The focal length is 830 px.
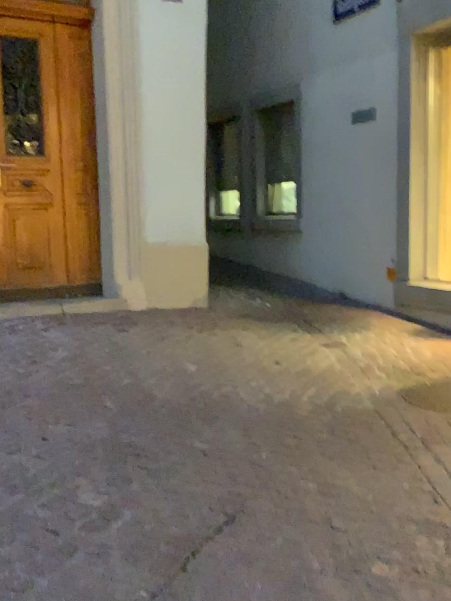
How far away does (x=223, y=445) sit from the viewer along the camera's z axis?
3593 millimetres

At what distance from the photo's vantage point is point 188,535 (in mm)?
2734

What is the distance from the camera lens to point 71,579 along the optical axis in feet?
7.91

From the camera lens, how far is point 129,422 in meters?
3.78

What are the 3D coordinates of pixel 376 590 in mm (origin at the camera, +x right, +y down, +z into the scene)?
(450, 866, 2470)

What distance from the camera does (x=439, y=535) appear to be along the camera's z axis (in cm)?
286

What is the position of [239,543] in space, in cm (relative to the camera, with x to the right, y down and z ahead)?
(5, 80, 271)

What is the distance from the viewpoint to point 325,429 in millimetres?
3879

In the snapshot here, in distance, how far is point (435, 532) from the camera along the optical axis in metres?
2.89

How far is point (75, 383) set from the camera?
14.0 ft

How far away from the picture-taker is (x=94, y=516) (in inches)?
111
